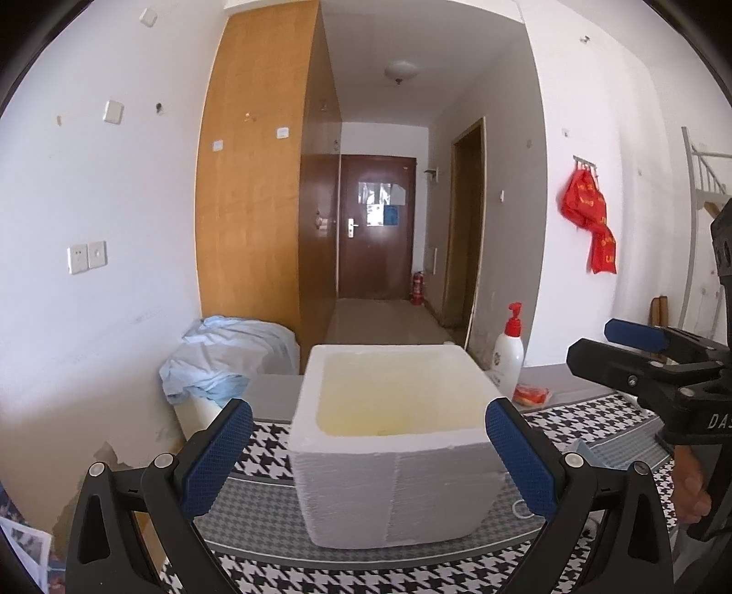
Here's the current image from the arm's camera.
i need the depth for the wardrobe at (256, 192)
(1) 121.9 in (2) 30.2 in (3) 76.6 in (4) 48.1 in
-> 4
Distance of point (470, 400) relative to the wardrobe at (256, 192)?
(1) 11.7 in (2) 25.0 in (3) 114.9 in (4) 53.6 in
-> 4
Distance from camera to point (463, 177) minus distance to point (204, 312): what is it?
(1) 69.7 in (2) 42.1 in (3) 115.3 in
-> 2
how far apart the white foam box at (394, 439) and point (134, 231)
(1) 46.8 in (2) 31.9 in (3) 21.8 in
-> 1
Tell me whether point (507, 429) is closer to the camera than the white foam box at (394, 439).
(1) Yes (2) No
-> 1
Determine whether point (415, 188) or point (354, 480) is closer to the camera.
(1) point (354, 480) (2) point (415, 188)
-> 1
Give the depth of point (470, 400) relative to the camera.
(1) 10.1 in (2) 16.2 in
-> 1
